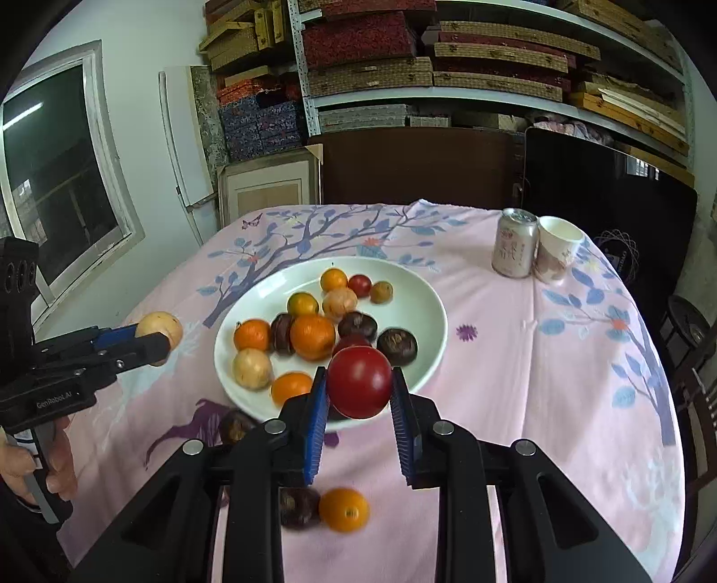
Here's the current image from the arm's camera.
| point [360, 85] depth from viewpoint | 87.1 centimeters |
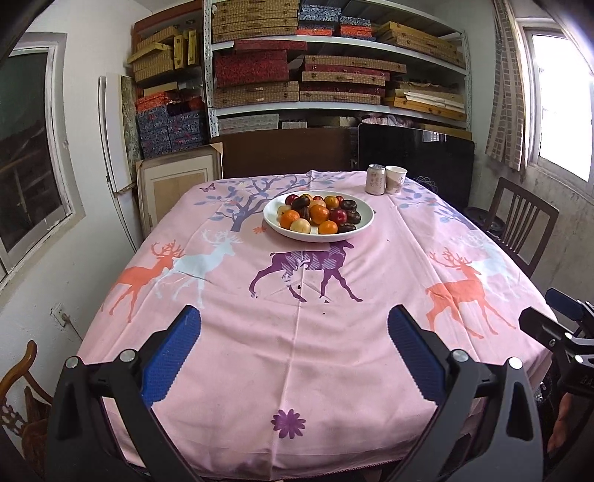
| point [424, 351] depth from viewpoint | 7.2 centimeters |
